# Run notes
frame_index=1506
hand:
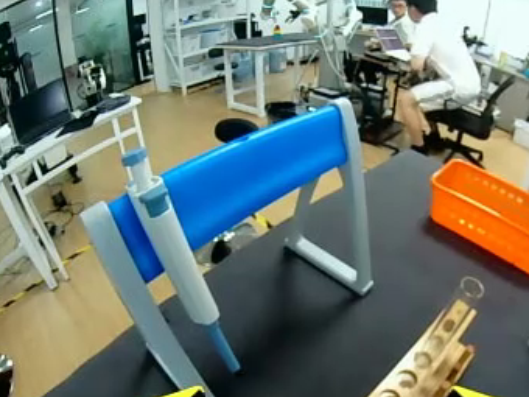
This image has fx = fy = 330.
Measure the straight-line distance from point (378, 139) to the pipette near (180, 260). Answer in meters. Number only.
2.68
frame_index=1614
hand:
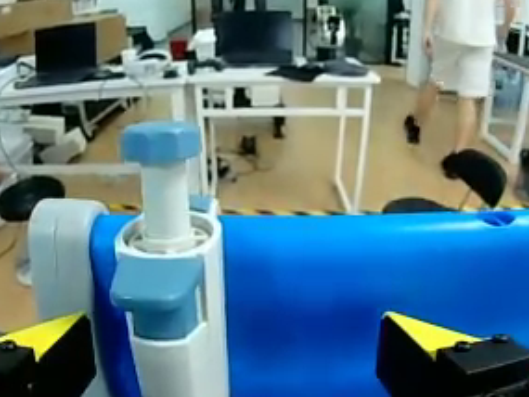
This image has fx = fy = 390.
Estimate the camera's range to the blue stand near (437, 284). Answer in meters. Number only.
0.11
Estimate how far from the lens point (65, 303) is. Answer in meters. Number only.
0.11
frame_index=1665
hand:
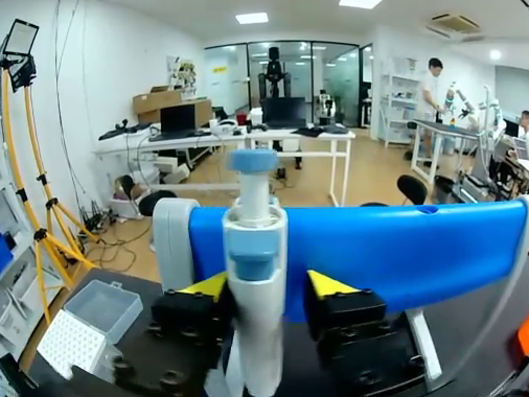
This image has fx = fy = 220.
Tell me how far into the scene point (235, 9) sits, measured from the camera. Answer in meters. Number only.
2.78
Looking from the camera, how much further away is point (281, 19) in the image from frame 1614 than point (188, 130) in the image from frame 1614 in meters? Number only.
1.72
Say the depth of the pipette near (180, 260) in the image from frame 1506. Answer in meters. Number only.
0.23
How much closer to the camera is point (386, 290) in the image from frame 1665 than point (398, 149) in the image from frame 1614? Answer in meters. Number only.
2.66
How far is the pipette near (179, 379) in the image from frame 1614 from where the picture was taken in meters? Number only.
0.09
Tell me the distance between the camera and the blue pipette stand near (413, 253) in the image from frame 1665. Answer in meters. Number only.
0.10
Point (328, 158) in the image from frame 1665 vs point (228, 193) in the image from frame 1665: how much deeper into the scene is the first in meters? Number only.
0.86
